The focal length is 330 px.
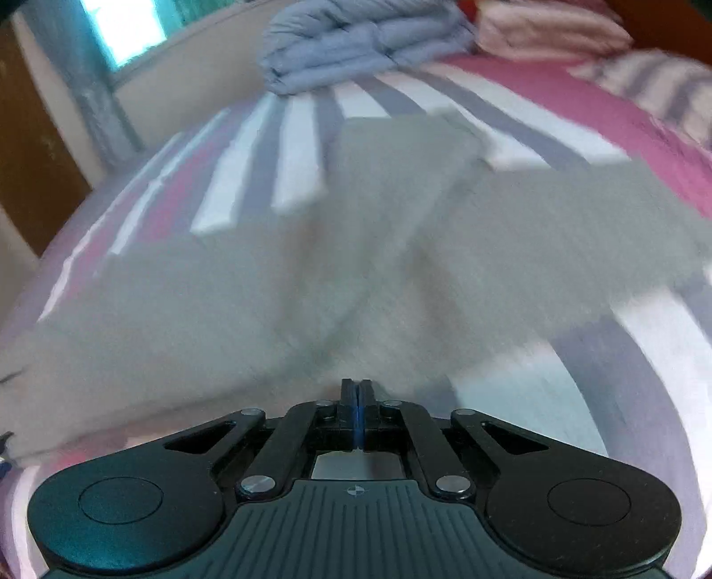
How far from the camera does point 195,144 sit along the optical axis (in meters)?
0.645

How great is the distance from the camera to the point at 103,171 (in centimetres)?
132.8

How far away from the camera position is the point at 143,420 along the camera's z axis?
0.568ft

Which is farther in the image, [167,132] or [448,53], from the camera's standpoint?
[167,132]

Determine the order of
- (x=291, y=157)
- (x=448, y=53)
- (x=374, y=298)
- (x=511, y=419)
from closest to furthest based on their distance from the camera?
(x=511, y=419)
(x=374, y=298)
(x=291, y=157)
(x=448, y=53)

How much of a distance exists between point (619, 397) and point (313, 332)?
16.5 centimetres

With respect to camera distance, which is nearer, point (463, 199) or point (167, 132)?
point (463, 199)

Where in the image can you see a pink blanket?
[547,26]

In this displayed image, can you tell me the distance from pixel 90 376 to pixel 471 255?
1.045 feet

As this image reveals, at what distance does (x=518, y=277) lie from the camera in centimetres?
17.1

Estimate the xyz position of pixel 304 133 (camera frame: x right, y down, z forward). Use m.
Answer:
(-0.074, -0.250, 0.428)

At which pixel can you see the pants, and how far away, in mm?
(312,276), 217 mm

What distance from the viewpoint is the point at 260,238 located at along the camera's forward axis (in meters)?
0.266

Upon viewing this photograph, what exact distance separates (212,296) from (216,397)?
90 millimetres

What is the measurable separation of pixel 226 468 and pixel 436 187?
0.805 ft

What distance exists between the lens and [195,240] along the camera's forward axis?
30.1 centimetres

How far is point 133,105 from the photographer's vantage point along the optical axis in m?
1.161

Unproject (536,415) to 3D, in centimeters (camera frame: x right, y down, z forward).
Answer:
(7.7, 4.7, 12.1)

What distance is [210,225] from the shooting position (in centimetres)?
31.3
